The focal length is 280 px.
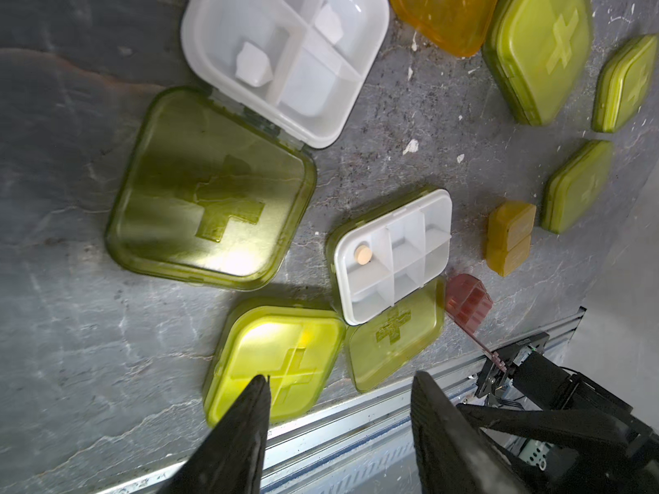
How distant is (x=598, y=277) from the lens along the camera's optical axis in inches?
21.55

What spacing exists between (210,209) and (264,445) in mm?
87

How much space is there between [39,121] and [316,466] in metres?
0.280

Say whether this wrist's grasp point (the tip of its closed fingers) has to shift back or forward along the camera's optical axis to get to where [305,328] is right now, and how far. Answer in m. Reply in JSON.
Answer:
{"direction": "forward", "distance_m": 0.056}

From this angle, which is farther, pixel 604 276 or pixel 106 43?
pixel 604 276

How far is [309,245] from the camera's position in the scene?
158mm

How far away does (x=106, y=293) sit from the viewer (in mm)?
117

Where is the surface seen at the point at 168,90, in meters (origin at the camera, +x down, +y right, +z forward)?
(-0.052, -0.056, 0.098)

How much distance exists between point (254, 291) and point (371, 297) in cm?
7.1

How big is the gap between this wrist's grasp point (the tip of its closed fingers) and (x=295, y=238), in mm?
78

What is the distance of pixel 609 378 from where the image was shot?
57.1 cm

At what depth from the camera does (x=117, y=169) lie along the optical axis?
10.3 centimetres

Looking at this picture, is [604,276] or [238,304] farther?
[604,276]

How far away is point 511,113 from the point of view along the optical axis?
0.675ft

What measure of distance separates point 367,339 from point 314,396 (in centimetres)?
5.1

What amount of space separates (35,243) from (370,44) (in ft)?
0.476

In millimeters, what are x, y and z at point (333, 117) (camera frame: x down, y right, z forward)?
(-53, 2, 119)

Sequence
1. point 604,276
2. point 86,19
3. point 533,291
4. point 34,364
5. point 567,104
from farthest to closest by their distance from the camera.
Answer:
point 604,276 > point 533,291 > point 567,104 > point 34,364 > point 86,19

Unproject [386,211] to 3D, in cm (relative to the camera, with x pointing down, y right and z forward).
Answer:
(-2.0, 3.4, 16.4)

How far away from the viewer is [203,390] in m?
0.156

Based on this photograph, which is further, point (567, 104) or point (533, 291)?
point (533, 291)

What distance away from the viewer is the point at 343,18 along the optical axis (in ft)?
0.348

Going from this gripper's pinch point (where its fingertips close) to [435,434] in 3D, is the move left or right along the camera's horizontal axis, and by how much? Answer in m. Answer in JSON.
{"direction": "right", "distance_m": 0.025}

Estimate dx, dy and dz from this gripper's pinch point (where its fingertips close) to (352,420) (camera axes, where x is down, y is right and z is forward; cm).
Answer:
(9.9, 1.7, 15.8)

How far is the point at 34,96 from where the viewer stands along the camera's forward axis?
0.086 meters

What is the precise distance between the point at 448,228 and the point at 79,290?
20.1 centimetres

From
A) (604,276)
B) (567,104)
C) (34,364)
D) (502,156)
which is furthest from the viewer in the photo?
(604,276)
